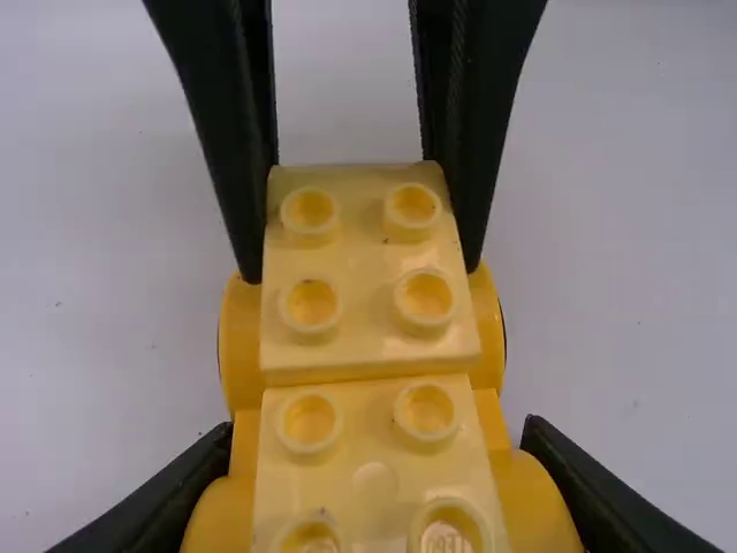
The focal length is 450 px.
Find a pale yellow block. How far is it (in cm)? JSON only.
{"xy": [349, 475], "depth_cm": 6.0}
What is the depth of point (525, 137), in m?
0.183
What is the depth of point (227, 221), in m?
0.075
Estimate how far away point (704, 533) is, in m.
0.092
